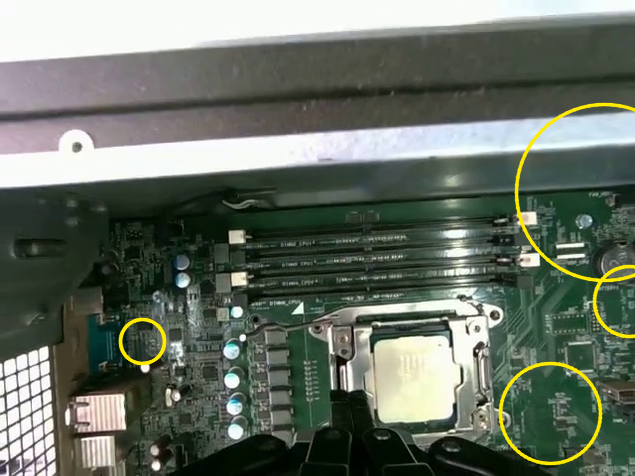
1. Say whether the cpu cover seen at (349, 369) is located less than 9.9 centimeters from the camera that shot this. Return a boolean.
false
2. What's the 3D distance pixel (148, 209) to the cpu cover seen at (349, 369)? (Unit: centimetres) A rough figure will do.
13 centimeters
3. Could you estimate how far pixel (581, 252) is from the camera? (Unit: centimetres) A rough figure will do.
21 centimeters
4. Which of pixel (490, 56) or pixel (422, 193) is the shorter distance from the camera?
pixel (490, 56)
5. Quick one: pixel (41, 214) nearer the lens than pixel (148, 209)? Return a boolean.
true
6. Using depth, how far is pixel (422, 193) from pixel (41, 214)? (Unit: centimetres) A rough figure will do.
16 centimeters
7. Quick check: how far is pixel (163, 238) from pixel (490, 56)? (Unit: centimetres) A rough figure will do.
19 centimeters
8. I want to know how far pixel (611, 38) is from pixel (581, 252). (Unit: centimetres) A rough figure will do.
18 centimeters
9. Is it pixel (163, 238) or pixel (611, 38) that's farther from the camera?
pixel (163, 238)
